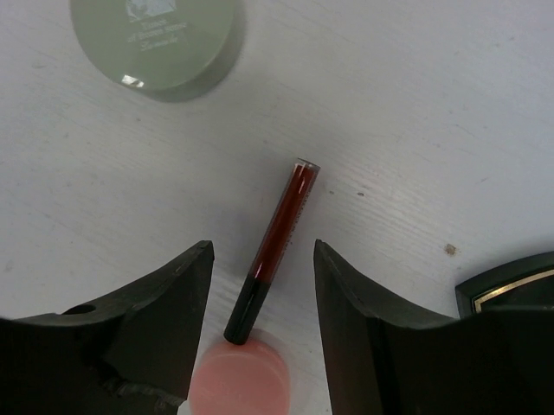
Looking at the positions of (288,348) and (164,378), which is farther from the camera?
(288,348)

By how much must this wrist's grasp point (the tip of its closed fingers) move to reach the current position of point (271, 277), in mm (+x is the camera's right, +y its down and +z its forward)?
(3, 18, 30)

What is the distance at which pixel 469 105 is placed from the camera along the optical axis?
0.552 feet

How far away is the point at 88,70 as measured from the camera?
0.183 metres

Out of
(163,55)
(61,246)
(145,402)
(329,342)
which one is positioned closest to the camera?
(145,402)

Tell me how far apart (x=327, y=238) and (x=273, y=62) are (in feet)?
0.315

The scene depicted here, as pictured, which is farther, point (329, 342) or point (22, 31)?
point (22, 31)

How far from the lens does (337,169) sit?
0.177 metres

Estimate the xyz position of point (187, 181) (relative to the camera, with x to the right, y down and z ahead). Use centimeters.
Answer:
(-4.9, -1.7, 18.5)

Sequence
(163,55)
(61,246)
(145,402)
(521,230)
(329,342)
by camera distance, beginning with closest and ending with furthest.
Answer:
1. (145,402)
2. (329,342)
3. (163,55)
4. (521,230)
5. (61,246)

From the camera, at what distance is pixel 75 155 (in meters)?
0.189

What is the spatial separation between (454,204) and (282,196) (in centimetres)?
8.9

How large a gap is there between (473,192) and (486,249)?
0.031 m

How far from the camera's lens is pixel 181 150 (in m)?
0.183

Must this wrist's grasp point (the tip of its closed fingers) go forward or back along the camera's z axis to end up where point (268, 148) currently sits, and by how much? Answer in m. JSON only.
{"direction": "forward", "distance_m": 0.030}

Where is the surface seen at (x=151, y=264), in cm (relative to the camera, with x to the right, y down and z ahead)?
(-7.1, 2.9, 19.2)

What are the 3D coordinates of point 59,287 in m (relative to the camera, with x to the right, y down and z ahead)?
(-0.129, 0.044, 0.199)

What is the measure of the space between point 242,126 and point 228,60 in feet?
0.108

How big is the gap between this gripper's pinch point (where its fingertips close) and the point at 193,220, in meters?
0.056

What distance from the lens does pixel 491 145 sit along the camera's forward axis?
0.169 m

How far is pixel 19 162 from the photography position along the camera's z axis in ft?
0.630

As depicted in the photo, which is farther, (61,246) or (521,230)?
(61,246)

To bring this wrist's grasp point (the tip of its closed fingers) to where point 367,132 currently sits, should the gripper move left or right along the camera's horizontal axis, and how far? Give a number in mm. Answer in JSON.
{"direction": "right", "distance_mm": 53}

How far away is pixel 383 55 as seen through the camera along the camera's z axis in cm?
16.9

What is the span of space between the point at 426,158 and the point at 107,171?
0.564ft

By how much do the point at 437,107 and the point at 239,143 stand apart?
0.103m

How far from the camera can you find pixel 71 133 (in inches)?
7.39
